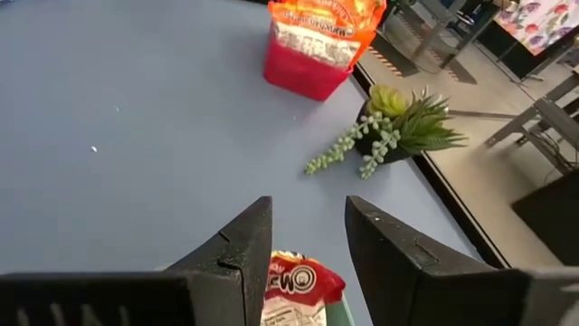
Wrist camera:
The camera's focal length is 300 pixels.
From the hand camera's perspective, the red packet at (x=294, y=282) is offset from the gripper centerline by seven centimetres down.
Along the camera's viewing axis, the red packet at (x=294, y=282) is seventeen centimetres out.
